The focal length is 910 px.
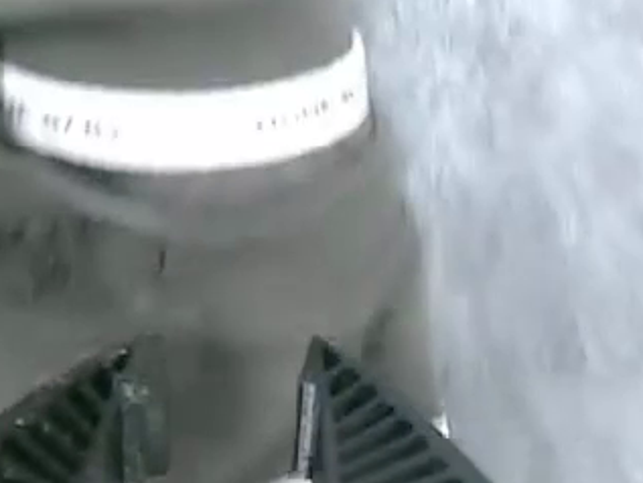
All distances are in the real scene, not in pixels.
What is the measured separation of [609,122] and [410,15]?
0.049 meters

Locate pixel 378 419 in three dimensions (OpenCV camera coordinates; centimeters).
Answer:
(0.7, 2.1, 11.1)

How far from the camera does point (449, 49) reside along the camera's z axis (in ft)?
0.597

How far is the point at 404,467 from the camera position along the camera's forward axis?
102 millimetres

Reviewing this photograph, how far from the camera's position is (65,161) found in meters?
0.148

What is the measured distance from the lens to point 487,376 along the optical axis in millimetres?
193

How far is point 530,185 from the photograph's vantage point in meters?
0.192

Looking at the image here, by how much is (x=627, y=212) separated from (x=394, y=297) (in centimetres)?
6.1

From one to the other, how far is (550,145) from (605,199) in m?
0.017

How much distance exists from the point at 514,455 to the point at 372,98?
8.0 cm

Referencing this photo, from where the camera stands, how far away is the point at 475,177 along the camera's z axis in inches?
7.37

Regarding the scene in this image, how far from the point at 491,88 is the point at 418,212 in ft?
0.095

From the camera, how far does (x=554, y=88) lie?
191mm

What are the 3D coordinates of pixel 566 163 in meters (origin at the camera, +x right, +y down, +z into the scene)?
(0.050, -0.016, 0.194)

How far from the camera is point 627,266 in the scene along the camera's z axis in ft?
0.661

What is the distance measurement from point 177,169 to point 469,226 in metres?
0.065

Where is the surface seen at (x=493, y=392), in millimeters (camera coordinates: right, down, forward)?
(35, 31, 194)

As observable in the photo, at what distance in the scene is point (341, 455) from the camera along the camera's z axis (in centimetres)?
10.4
